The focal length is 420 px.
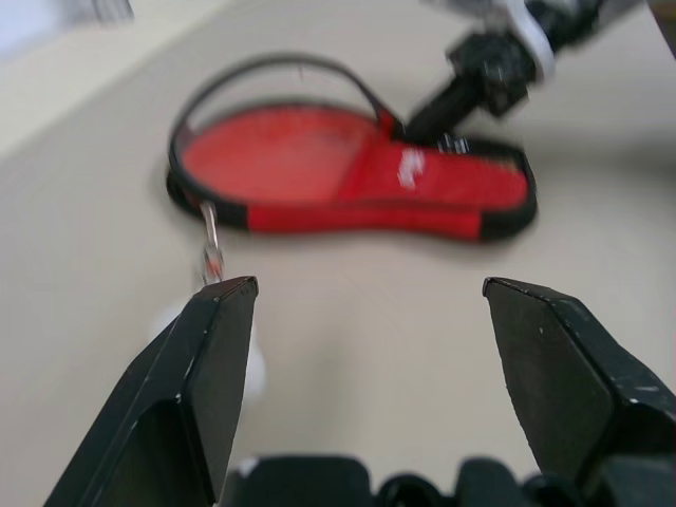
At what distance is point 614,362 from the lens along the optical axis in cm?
6.3

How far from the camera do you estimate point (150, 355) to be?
6.5cm

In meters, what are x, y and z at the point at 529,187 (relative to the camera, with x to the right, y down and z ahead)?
(0.130, -0.047, 0.282)

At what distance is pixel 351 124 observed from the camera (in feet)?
1.168

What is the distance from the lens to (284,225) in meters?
0.268

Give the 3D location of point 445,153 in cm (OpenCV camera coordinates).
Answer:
(8.0, -7.7, 31.4)

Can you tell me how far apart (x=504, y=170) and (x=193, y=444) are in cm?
28.5

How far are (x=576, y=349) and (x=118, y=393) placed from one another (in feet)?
0.229

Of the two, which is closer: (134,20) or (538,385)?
(538,385)

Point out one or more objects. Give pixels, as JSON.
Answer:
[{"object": "paddle", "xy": [285, 154]}]

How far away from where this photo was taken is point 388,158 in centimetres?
31.3

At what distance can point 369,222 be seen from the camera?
0.894 feet

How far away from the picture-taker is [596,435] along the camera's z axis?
6.1 centimetres

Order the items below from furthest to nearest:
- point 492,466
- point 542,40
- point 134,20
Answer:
1. point 134,20
2. point 542,40
3. point 492,466

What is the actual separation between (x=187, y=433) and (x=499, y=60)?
29.7cm

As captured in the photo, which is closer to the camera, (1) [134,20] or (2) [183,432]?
(2) [183,432]

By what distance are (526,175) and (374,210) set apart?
11.4cm

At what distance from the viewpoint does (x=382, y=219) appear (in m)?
0.272
